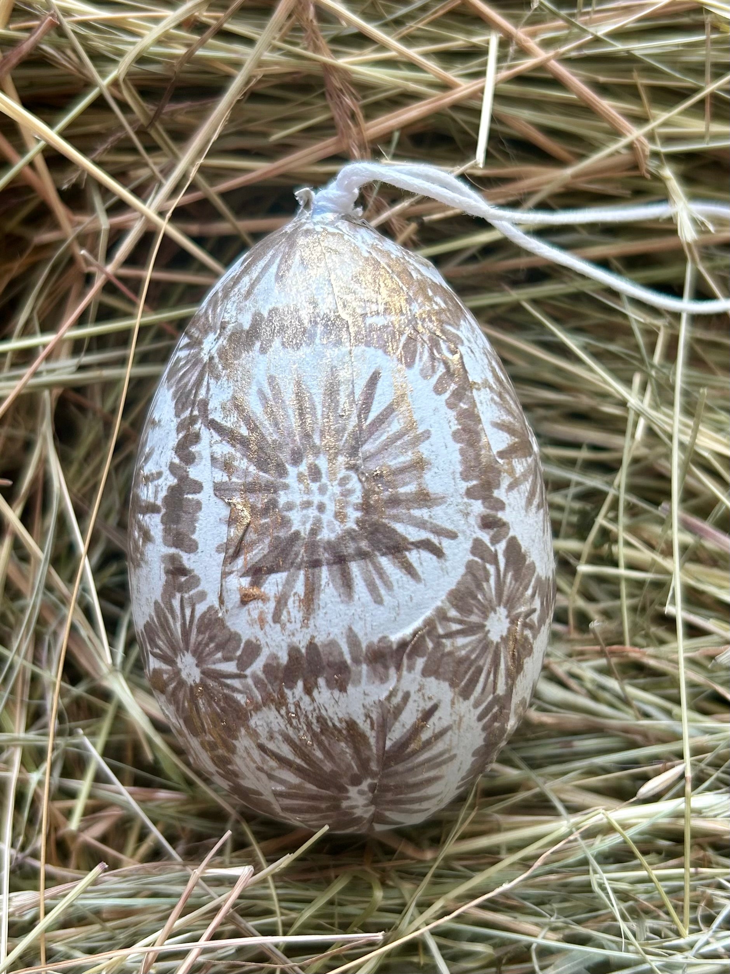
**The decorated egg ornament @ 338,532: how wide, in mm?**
44 mm

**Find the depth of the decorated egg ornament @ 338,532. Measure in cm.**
12.8 cm

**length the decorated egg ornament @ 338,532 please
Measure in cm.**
6.7 cm

